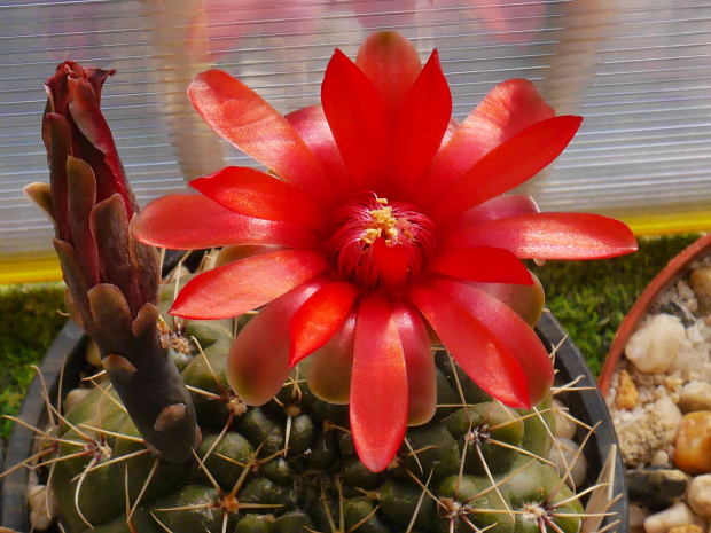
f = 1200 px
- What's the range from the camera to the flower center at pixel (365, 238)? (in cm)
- 12.5 centimeters
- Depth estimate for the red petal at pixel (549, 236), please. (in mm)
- 123 millimeters
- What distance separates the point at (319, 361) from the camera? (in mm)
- 123 millimeters
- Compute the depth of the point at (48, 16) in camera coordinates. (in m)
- 0.160 meters
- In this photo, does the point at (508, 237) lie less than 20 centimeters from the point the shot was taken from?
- yes
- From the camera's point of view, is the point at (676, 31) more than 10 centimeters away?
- yes
